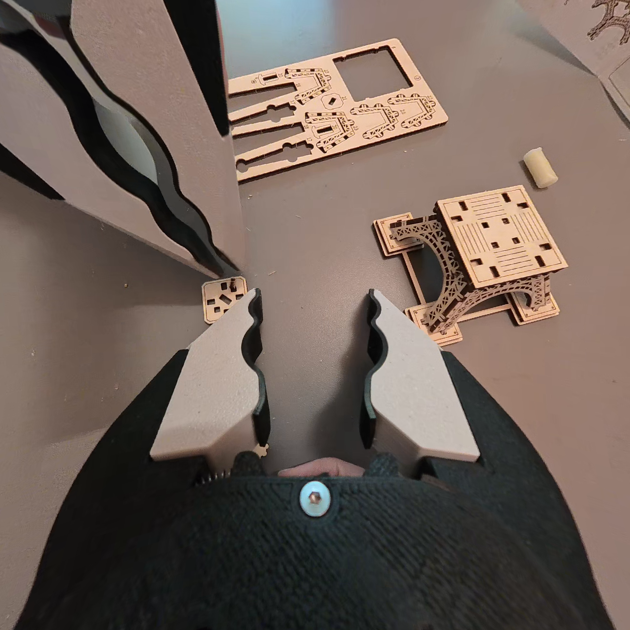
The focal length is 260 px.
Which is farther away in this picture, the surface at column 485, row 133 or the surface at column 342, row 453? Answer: the surface at column 485, row 133
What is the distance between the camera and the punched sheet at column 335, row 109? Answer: 19.0cm
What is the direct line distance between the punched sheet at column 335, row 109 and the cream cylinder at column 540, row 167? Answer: 14.2cm
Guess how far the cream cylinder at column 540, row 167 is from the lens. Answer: 17.0cm
